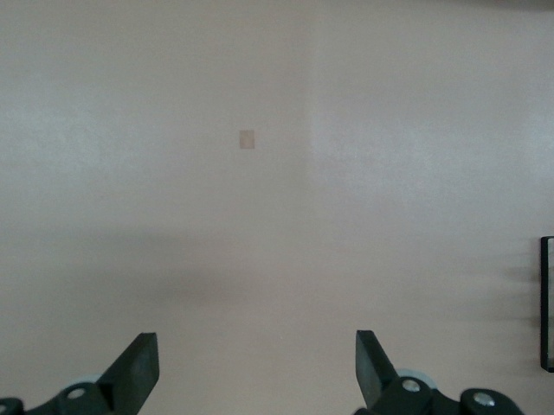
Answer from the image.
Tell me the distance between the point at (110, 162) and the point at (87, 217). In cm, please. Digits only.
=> 9.6
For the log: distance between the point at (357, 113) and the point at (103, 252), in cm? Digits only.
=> 46.8
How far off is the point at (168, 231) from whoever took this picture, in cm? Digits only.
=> 54.2
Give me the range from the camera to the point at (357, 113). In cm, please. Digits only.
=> 53.6
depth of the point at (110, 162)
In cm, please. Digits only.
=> 53.5
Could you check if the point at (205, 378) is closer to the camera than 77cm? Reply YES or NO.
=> YES
